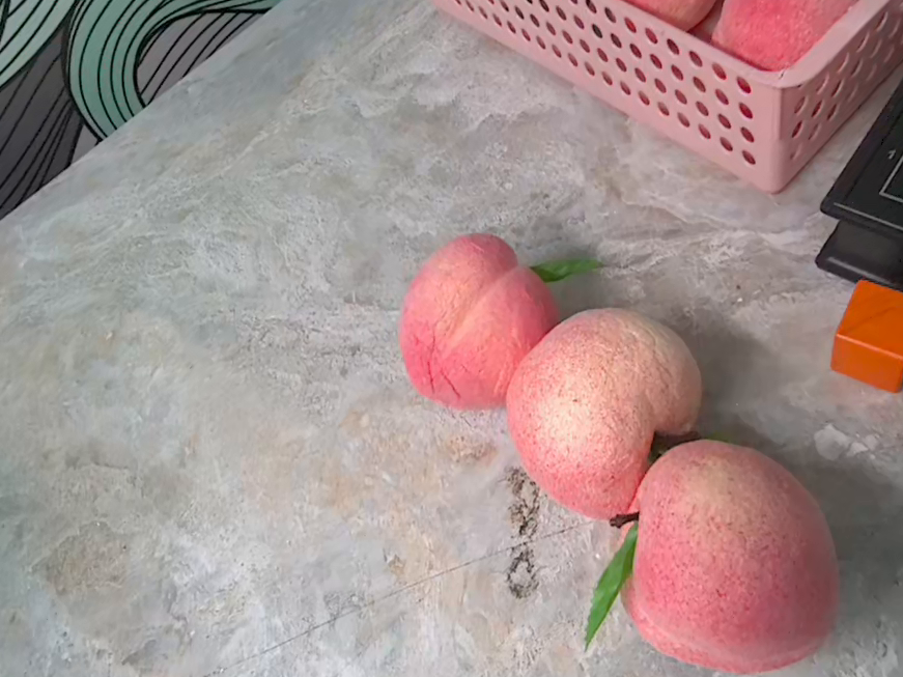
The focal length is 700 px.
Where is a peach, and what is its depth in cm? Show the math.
Location: (608, 386)
Endpoints: (537, 482), (662, 325)
Apparent size = sqrt((662 - 537)^2 + (482 - 325)^2) = 201 px
True size ≈ 7.5 cm
Distance = focal length * true size / apparent size = 700 * 7.5 / 201 = 26.1 cm
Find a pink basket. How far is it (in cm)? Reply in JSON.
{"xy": [753, 118], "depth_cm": 32.4}
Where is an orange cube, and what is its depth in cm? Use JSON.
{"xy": [883, 320], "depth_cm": 28.6}
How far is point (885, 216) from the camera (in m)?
0.296
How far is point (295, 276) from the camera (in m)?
0.435
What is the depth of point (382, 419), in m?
0.366
